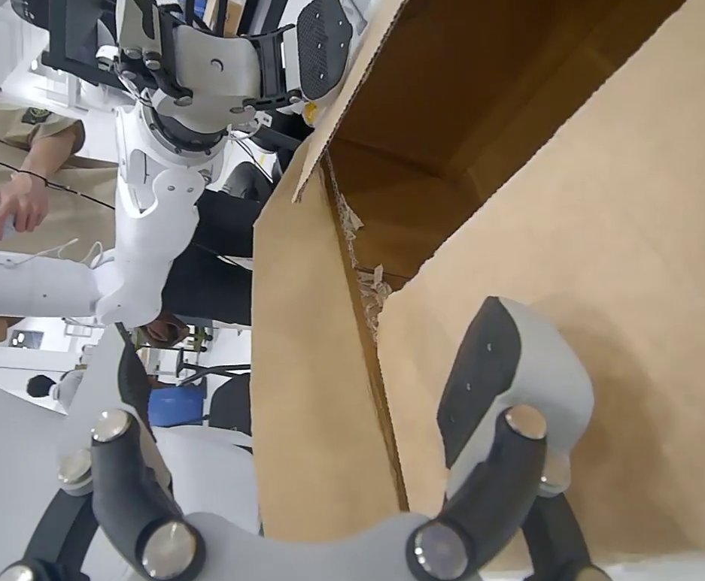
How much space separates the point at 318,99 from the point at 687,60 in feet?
0.610

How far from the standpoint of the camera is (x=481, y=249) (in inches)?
6.08

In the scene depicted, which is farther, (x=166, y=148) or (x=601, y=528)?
(x=166, y=148)

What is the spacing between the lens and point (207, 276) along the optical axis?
0.846 metres

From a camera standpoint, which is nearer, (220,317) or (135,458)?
(135,458)

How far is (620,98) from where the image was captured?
117 mm

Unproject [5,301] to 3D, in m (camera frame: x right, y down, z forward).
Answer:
(-0.452, 0.017, 0.426)

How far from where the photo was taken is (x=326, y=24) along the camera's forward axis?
21.9cm

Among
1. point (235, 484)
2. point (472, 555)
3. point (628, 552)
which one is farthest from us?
point (235, 484)

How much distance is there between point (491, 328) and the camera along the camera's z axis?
95mm

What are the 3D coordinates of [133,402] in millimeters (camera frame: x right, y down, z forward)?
(-52, 27, 81)

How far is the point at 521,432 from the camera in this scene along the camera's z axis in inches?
2.79

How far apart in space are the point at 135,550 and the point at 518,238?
14.4 centimetres

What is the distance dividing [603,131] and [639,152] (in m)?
0.015

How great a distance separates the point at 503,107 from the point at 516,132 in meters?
0.023

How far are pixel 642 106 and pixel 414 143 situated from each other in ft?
0.737

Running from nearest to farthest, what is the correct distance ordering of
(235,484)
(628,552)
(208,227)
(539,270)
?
1. (628,552)
2. (539,270)
3. (235,484)
4. (208,227)

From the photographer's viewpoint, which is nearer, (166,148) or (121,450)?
(121,450)

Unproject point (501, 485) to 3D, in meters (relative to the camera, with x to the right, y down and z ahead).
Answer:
(0.026, 0.035, 0.065)

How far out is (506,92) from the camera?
298 millimetres

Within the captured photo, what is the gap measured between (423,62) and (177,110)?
18.5 cm

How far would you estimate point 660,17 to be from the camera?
232mm

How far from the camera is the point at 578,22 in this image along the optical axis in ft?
0.860
